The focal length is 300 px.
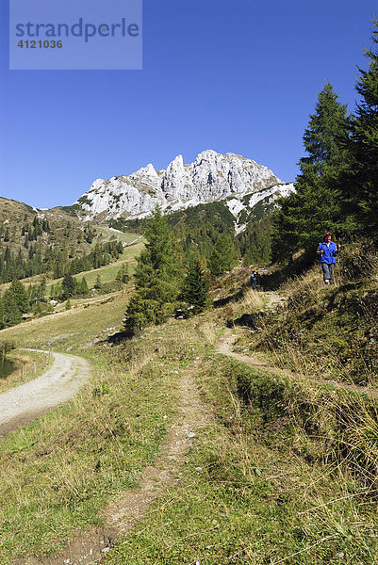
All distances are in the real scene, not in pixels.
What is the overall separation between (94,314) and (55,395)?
137ft

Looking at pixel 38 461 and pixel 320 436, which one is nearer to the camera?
pixel 320 436

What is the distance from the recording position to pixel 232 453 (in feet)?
18.7

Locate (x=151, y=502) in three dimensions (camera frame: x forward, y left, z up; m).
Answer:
(5.06, 0.64, -3.76)

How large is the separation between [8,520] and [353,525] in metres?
6.08

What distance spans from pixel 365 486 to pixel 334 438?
1030 millimetres

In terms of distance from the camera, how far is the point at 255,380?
7789mm

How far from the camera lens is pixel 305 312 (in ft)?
36.8

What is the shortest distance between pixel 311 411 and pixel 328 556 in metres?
2.69

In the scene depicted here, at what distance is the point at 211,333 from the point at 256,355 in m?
5.29

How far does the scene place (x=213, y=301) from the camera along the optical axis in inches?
1313

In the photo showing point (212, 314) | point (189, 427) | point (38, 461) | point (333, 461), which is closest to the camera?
point (333, 461)

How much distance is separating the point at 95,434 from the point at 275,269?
106 ft

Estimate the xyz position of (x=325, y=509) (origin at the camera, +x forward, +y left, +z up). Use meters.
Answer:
(3.78, -1.74, -2.90)

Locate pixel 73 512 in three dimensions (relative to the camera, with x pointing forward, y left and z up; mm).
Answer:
(5281, 2048, -4105)

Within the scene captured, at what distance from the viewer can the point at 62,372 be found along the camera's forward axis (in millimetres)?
32125

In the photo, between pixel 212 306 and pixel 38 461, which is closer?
pixel 38 461

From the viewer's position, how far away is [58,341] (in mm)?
53812

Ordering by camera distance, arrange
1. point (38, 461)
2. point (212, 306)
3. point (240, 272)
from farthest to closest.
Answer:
1. point (240, 272)
2. point (212, 306)
3. point (38, 461)

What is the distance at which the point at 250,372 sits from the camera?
335 inches

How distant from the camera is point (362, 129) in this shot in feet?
46.3

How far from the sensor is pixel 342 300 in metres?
9.95
